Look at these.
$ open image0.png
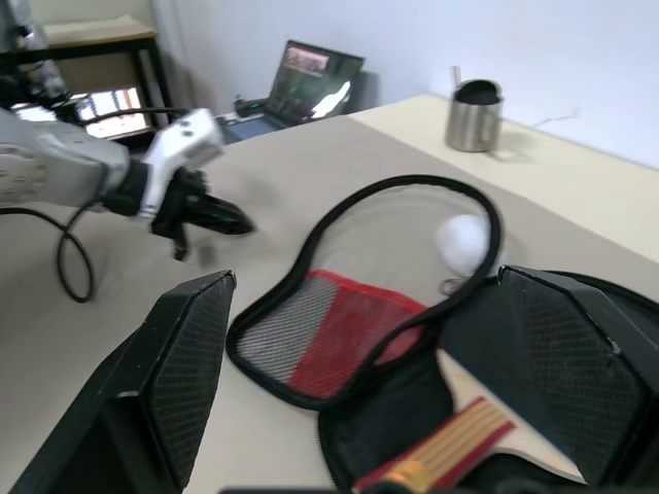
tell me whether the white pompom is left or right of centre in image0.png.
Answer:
right
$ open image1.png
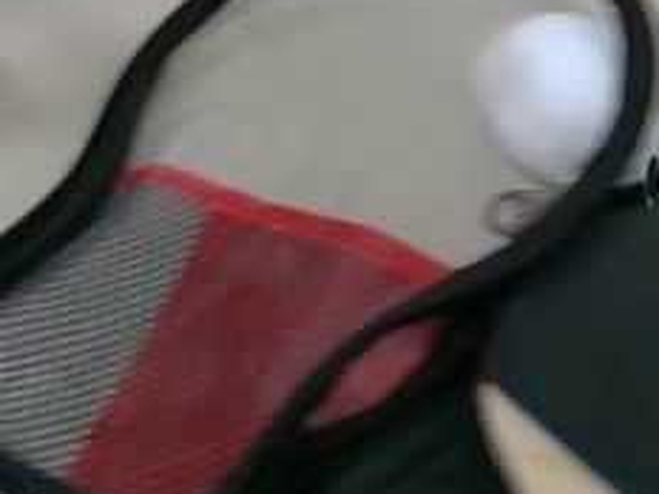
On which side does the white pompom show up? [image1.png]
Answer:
right
